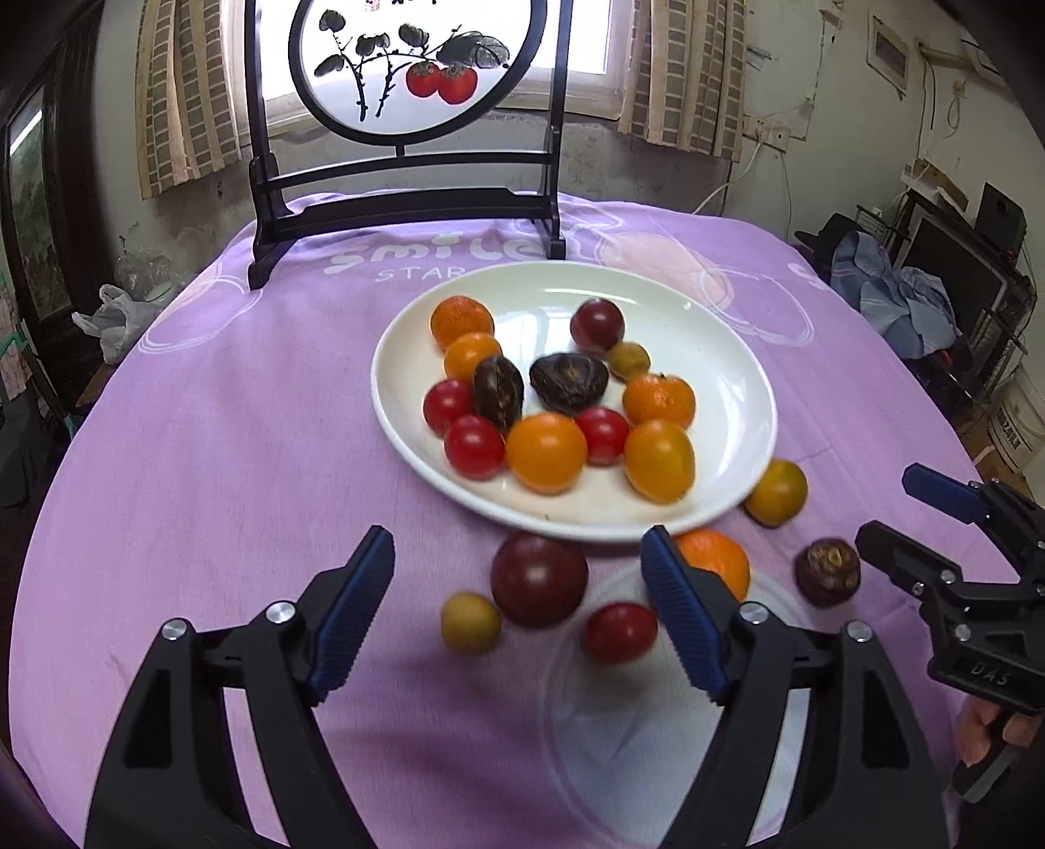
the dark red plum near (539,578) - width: 38 mm
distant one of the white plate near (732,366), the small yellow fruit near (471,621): the white plate
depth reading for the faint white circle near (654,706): 136 mm
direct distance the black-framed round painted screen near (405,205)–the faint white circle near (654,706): 495 mm
